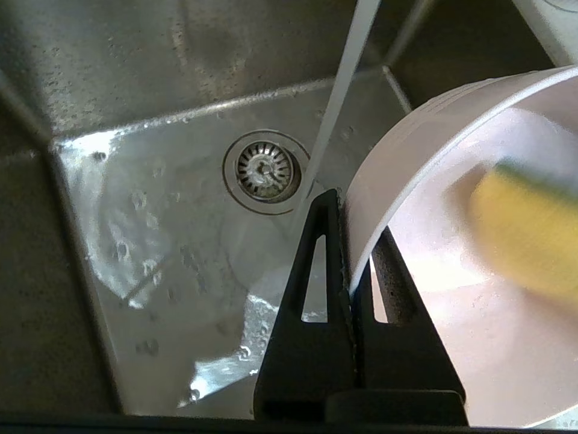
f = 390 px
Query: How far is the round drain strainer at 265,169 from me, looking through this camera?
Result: 51.7 centimetres
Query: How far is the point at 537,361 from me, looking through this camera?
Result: 14.8 centimetres
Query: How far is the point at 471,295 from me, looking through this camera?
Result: 16.8 centimetres
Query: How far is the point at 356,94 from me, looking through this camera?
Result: 56.7 centimetres
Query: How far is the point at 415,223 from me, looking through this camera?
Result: 16.2 centimetres
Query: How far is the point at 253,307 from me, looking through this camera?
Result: 45.4 centimetres
